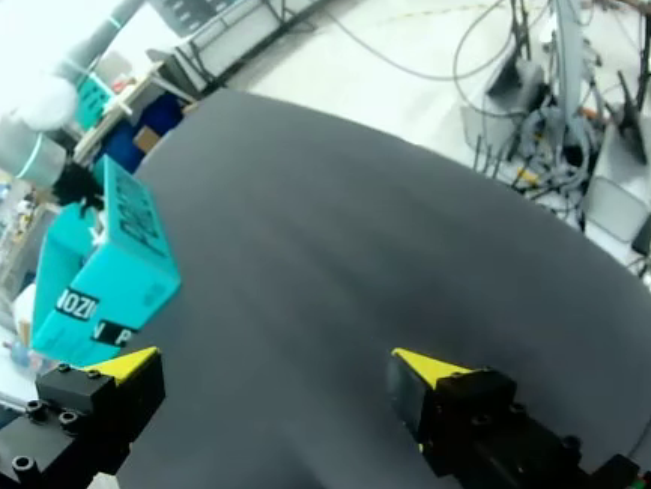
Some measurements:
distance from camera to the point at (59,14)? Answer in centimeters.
~144.2 cm
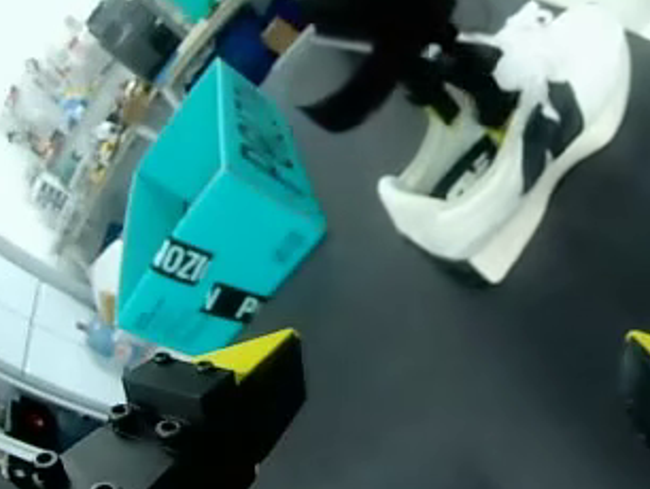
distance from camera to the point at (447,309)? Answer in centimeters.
~38.2 cm
